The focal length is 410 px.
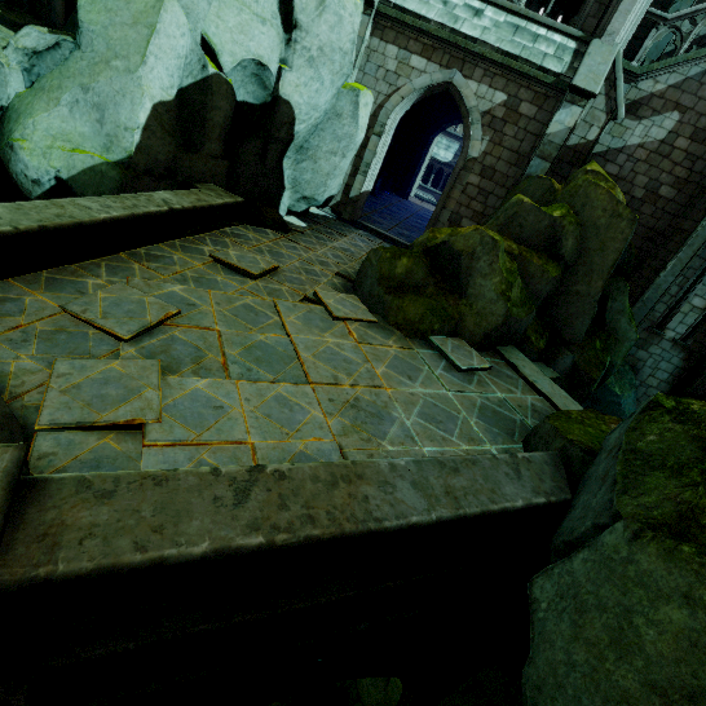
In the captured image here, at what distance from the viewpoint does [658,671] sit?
8.26 ft

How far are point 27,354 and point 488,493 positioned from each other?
514cm

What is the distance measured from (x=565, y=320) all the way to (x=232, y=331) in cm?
873

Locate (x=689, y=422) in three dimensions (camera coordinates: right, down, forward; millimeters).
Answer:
(3133, 642, 3830)

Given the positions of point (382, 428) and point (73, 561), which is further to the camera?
point (382, 428)

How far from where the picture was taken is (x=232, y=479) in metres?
3.30

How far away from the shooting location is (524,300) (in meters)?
9.40

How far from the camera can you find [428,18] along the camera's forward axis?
11.8 meters

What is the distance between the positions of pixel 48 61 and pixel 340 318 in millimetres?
7839

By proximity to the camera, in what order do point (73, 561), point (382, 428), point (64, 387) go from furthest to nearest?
point (382, 428) → point (64, 387) → point (73, 561)

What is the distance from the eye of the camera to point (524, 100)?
1211 cm

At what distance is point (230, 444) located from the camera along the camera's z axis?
4.45 meters

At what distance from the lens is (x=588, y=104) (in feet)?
37.6

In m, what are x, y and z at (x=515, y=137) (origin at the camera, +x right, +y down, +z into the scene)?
(5.01, -6.64, 12.56)

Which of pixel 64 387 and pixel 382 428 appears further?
pixel 382 428

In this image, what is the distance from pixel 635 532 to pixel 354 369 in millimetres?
4161

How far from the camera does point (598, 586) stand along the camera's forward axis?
122 inches

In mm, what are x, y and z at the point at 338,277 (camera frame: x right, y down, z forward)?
(-355, -1841, 10012)

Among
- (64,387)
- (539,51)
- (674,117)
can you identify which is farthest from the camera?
(674,117)

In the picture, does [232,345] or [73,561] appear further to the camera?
[232,345]

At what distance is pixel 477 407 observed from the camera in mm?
7084

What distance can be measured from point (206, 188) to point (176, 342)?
5.40 metres

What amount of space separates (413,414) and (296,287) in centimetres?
388
